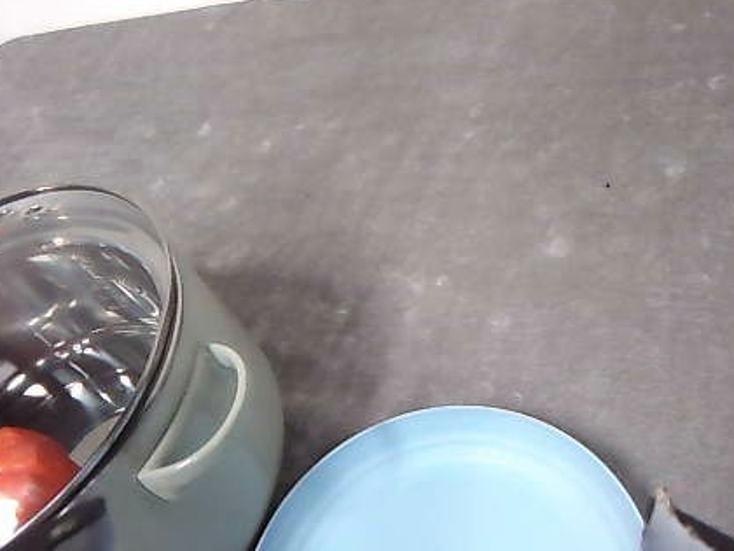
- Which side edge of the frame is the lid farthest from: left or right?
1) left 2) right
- 2)
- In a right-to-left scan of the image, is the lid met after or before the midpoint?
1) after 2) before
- 1)
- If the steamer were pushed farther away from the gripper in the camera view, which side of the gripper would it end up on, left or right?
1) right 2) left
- 2)
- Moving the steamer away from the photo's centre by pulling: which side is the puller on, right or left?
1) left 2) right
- 1)
